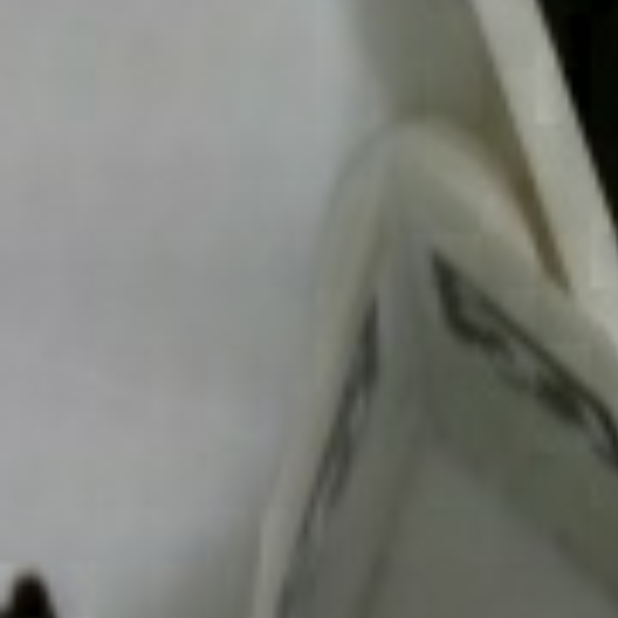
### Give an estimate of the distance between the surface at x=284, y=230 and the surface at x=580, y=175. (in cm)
4.7 centimetres.

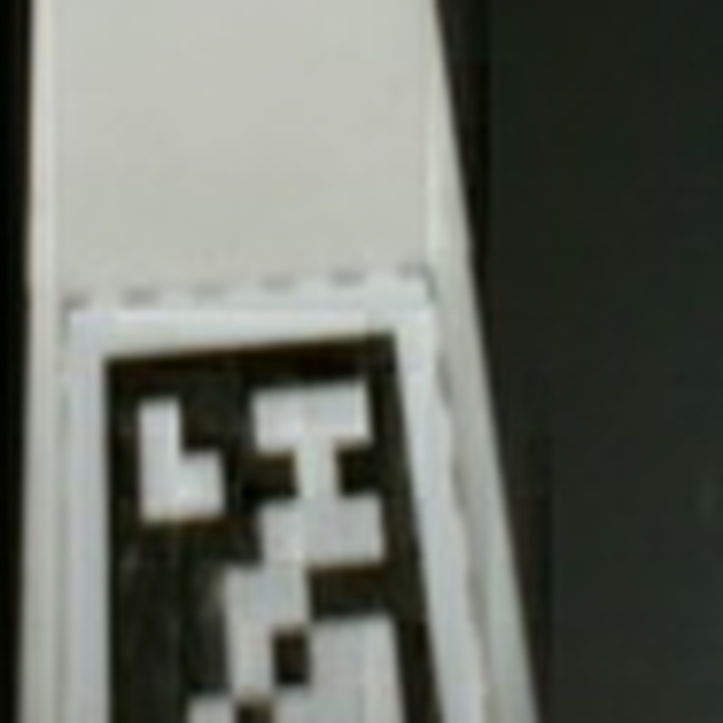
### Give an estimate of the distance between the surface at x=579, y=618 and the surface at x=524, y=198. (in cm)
3.7 centimetres.

